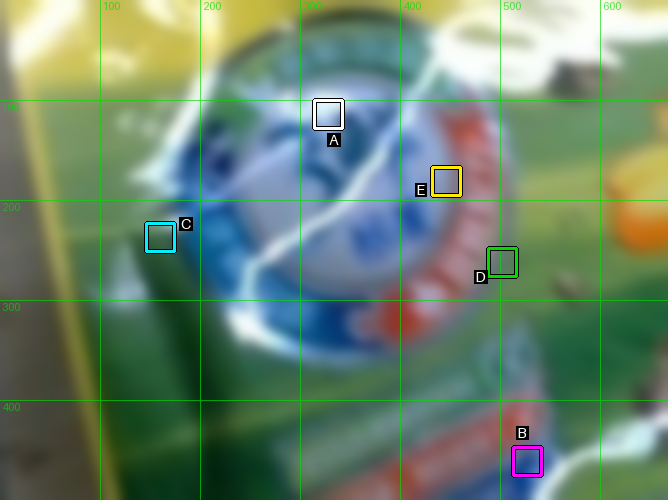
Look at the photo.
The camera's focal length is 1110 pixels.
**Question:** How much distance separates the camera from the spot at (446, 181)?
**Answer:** Approx. 0.138 m.

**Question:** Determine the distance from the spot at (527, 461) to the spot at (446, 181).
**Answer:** Approx. 0.036 m.

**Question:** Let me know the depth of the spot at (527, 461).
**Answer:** Approx. 0.140 m.

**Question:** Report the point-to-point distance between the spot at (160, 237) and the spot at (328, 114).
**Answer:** Approx. 0.025 m.

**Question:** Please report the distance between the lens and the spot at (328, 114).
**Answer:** Approx. 0.135 m.

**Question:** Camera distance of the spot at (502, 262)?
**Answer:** Approx. 0.140 m.

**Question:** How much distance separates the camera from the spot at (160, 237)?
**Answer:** Approx. 0.130 m.

